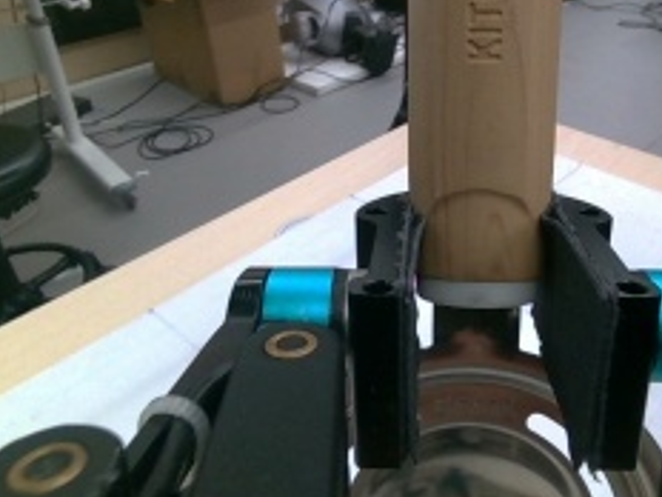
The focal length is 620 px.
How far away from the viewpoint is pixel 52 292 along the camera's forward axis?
1368 mm

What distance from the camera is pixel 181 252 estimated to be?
0.54m

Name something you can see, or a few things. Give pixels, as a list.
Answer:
- handle (483,47)

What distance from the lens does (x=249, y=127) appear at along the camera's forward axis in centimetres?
213.5

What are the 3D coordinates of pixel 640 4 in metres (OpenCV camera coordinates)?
(1.687, -1.336, 3.124)

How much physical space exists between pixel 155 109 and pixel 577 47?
1.81 meters

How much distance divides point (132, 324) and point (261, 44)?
196.8cm

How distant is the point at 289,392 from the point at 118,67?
278.8 centimetres

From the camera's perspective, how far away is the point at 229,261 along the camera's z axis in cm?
52.4

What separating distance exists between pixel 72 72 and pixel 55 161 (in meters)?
0.68

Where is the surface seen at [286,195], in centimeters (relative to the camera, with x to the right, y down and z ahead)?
(-4.0, -5.1, 60.1)

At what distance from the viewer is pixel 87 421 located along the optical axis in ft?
1.29

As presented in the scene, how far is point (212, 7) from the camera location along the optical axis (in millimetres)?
2073

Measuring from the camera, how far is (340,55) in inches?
99.04

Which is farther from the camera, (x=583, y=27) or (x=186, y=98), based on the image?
(x=583, y=27)

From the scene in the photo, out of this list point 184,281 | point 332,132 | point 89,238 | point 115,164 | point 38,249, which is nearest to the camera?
point 184,281

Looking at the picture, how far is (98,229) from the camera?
168.5 centimetres

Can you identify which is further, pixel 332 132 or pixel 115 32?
pixel 115 32
